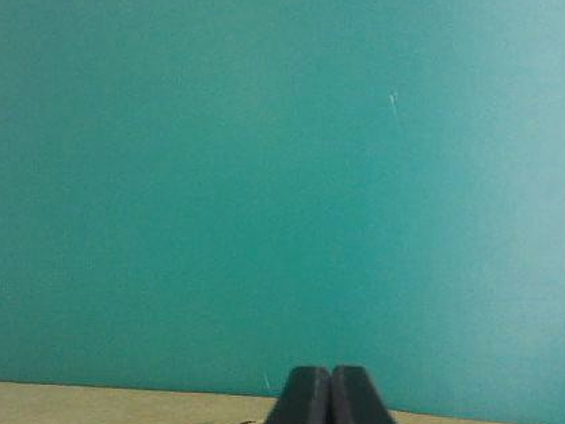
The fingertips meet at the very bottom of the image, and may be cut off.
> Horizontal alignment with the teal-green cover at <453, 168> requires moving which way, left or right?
Hmm, right.
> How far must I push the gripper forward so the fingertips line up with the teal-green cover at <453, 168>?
Approximately 0.198 m.
